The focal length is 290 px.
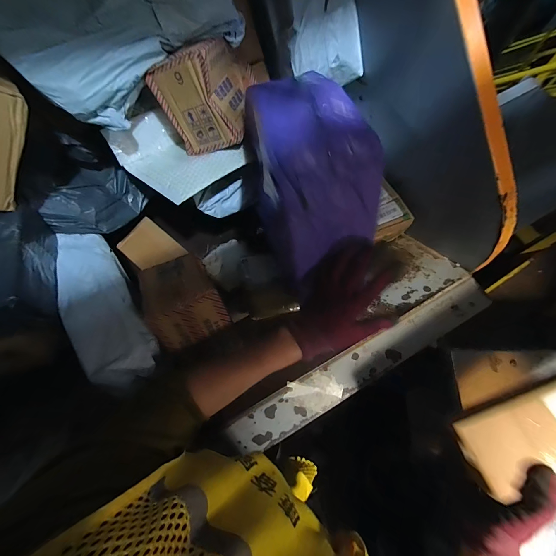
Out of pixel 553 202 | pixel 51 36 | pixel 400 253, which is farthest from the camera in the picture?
pixel 553 202

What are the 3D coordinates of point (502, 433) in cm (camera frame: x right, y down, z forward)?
(25.0, 17.3, 32.2)

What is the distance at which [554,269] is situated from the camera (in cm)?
142.4

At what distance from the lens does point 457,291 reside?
57.2cm

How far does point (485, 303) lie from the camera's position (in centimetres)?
56.6

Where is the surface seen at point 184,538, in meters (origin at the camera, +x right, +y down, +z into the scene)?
(-0.070, 0.194, 0.216)

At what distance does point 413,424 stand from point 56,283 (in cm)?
97.2

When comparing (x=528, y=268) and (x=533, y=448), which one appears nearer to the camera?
(x=533, y=448)

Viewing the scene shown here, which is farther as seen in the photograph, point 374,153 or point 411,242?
point 411,242

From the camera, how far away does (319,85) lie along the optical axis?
0.38m

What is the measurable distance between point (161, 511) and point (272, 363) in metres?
0.20

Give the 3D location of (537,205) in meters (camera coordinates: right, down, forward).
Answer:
(1.095, -0.306, 1.222)

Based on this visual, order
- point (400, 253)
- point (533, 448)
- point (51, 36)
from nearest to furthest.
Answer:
point (533, 448)
point (51, 36)
point (400, 253)

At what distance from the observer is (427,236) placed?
2.227ft

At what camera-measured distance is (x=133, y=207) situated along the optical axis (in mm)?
582

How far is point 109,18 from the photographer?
0.37 meters

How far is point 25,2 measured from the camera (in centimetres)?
33.5

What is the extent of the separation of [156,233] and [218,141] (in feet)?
0.72

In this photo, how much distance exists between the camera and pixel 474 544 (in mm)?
325

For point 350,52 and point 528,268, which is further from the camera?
point 528,268

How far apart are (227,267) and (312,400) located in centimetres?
33.9

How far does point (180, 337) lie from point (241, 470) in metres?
0.21

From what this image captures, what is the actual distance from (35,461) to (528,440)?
77.7 centimetres
